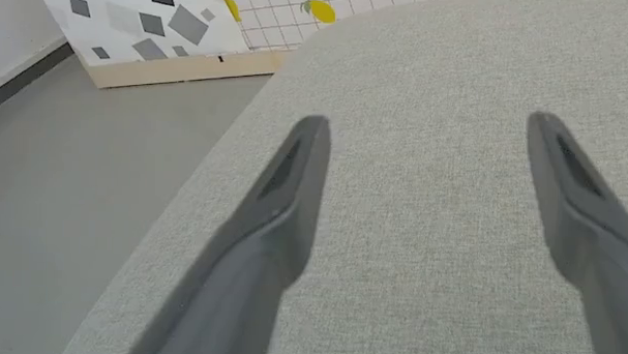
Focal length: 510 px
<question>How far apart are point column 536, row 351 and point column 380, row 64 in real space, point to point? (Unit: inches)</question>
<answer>It's about 10.7in.</answer>
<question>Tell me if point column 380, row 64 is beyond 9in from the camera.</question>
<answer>Yes.</answer>
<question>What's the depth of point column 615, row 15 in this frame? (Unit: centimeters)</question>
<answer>34.6cm from the camera.</answer>
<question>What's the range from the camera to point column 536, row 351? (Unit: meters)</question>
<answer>Depth: 0.210m.</answer>
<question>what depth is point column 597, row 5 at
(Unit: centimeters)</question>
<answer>Approximately 36.8cm.</answer>
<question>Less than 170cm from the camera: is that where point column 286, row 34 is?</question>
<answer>Yes.</answer>
